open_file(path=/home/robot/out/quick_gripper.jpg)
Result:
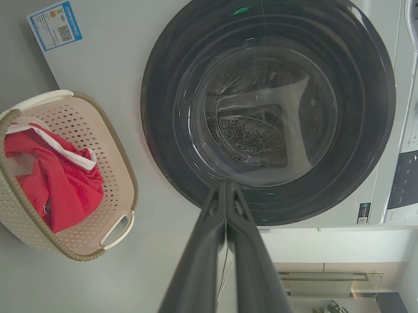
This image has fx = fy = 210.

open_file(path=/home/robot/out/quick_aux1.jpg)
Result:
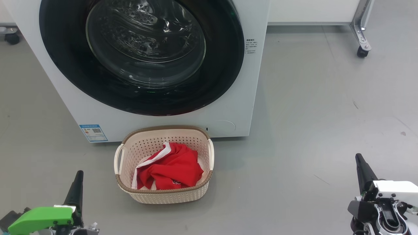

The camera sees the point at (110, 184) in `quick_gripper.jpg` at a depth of 516mm.
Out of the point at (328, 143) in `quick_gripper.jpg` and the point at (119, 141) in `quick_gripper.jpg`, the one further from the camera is the point at (119, 141) in `quick_gripper.jpg`.
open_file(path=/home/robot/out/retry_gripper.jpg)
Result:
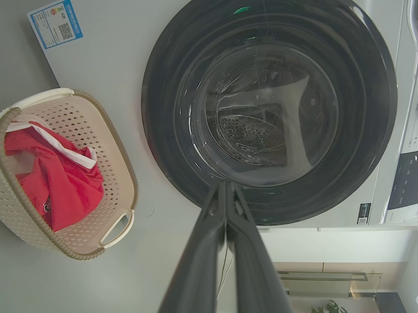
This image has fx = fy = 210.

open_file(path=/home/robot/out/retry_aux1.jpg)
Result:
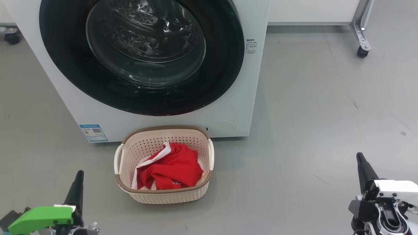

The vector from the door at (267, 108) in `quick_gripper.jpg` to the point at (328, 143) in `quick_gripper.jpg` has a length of 151mm.
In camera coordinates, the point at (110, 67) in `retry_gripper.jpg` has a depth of 461mm.
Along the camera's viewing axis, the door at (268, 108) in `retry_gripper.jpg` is 455mm out.
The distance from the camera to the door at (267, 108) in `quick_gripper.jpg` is 456mm.
